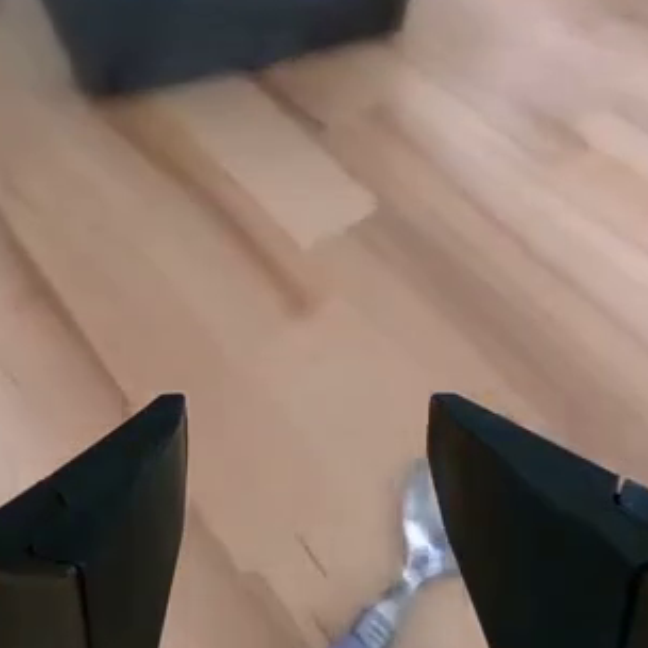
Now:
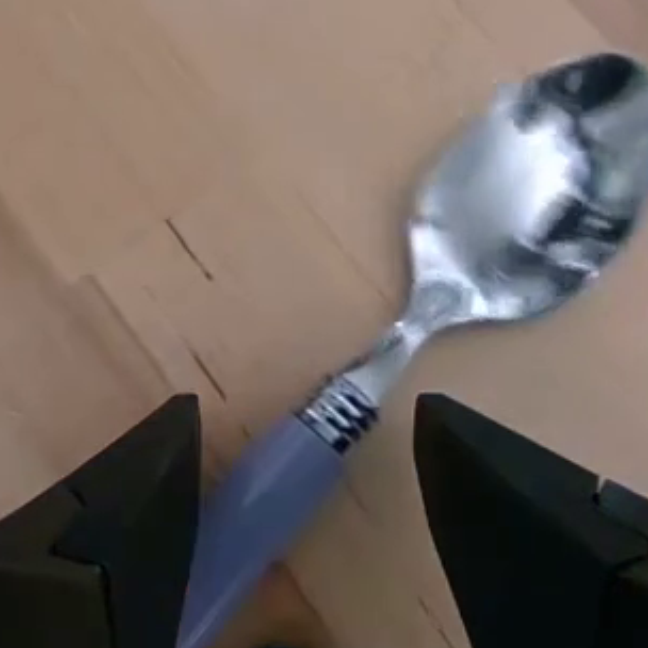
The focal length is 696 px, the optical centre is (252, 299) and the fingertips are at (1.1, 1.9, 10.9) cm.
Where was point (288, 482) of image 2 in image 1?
out of view
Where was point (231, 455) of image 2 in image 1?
out of view
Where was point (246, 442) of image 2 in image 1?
out of view
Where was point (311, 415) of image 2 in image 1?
[359, 633]
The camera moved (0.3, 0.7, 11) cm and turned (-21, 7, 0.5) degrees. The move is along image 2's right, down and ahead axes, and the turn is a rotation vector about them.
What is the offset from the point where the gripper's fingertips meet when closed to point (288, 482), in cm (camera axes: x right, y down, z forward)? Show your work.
Match in image 1: out of view, so can't triangulate
Depth by eye: about 10.8 cm
Right of the camera = (x - centre x) * depth / focal length = (288 - 252) * 10.8 / 696 = 0.6 cm
Down from the camera = (y - centre y) * depth / focal length = (482 - 299) * 10.8 / 696 = 2.8 cm
From the fingertips = (right, down, depth) - fingertips = (0.6, 2.8, 10.8) - (1.1, 1.9, 10.9) = (-0.5, 0.9, -0.1) cm
Is that point where the fingertips would close? yes
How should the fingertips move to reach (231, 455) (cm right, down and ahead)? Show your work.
Match in image 1: out of view, so can't triangulate
Depth by eye: about 11.5 cm
Right of the camera = (x - centre x) * depth / focal length = (231 - 252) * 11.5 / 696 = -0.3 cm
Down from the camera = (y - centre y) * depth / focal length = (455 - 299) * 11.5 / 696 = 2.6 cm
From the fingertips = (right, down, depth) - fingertips = (-0.3, 2.6, 11.5) - (1.1, 1.9, 10.9) = (-1.4, 0.7, 0.6) cm
Is that point where the fingertips would close? yes
